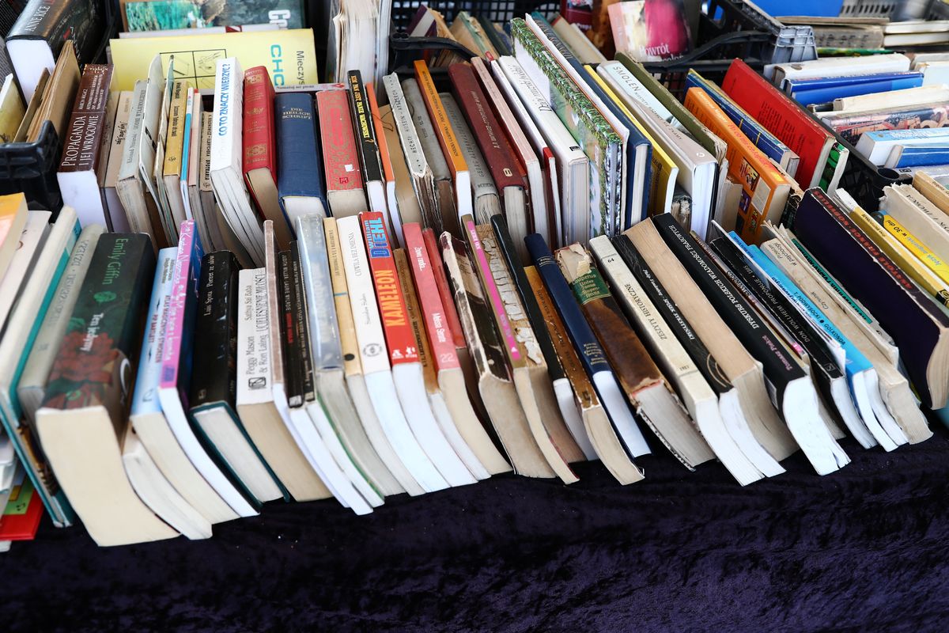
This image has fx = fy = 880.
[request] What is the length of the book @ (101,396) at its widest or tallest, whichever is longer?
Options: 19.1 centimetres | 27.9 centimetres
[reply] 19.1 centimetres
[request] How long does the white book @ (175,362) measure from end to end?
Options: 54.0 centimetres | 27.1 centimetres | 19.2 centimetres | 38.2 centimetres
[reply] 19.2 centimetres
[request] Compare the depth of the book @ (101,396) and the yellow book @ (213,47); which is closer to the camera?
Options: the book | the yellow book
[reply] the book
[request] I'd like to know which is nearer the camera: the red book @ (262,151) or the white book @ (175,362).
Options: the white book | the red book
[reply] the white book
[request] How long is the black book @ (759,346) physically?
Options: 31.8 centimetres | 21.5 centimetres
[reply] 21.5 centimetres
